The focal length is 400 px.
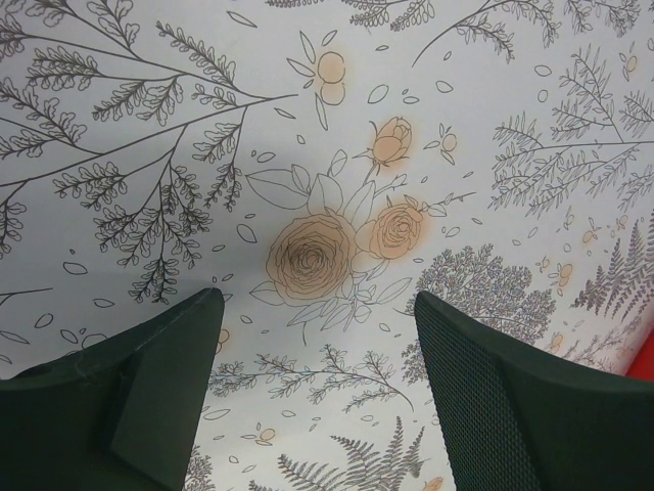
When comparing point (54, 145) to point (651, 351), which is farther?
point (651, 351)

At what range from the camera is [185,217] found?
13.5 centimetres

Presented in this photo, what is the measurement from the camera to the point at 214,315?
0.460 ft

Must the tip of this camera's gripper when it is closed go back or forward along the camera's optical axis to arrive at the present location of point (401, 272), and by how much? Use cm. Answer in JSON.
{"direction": "forward", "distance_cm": 3.8}

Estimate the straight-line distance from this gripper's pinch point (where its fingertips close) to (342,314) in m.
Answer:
0.037

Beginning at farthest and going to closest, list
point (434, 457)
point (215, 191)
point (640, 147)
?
point (434, 457) > point (640, 147) > point (215, 191)

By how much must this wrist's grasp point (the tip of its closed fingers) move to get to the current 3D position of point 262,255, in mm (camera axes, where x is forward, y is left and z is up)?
(4, 20, 16)

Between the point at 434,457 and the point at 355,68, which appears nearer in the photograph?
the point at 355,68

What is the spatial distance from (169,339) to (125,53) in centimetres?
7.9

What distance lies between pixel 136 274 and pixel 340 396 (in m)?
0.120

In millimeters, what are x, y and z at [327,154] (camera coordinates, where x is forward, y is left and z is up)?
(149, -3, 35)

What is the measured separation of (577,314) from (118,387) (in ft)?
0.975

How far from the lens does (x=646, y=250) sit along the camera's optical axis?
0.282 m

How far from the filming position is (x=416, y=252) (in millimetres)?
187

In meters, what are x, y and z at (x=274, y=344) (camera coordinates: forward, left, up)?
(0.172, 0.019, -0.041)

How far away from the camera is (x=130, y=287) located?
13.7cm

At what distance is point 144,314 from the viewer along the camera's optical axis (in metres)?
0.142

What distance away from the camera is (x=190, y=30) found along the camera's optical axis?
11.5cm

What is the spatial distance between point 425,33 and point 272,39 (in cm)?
5.9

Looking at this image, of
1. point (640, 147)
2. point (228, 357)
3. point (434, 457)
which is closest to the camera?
point (228, 357)

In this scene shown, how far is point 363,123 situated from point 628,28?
0.149 m

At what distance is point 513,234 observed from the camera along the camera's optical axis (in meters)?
0.212

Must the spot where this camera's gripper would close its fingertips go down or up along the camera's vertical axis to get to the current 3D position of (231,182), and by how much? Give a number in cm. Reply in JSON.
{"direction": "up", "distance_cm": 4.1}

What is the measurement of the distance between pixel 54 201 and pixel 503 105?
0.176 m

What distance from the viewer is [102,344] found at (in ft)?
0.299

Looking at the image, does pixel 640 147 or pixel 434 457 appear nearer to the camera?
pixel 640 147

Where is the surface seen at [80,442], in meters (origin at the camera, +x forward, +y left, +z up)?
(0.063, 0.038, -0.031)
